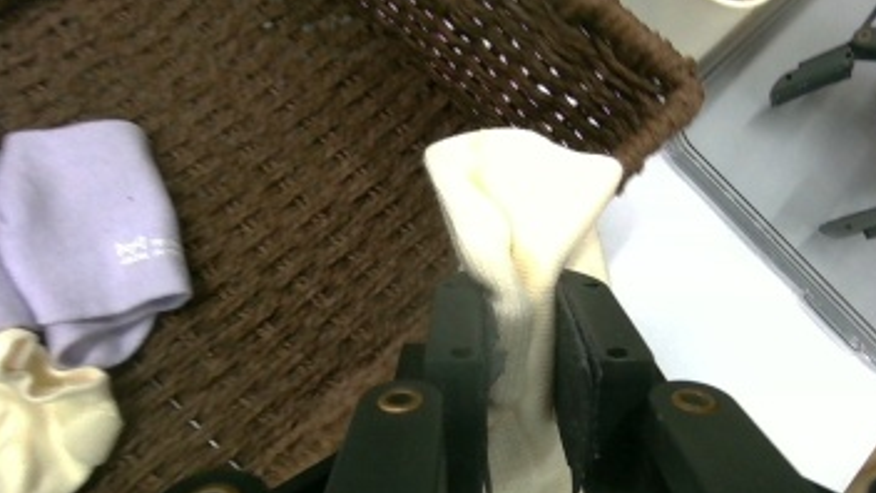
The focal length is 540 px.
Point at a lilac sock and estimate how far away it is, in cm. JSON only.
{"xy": [85, 232], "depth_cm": 21.2}
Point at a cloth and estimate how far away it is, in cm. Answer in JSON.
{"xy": [28, 414], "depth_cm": 19.9}
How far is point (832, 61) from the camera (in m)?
0.275
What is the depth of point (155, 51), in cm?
25.6
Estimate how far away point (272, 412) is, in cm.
22.6
